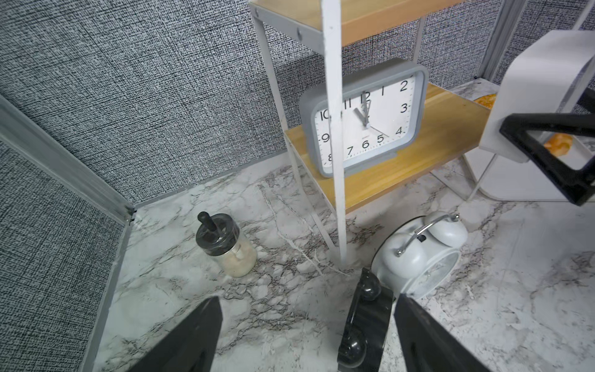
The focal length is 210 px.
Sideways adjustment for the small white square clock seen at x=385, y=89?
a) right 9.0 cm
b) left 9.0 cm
a
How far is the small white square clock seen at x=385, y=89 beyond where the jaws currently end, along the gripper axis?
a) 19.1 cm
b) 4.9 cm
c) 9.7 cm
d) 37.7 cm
a
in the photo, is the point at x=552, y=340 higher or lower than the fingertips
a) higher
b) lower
b
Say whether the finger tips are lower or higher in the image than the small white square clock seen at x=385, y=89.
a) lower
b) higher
a
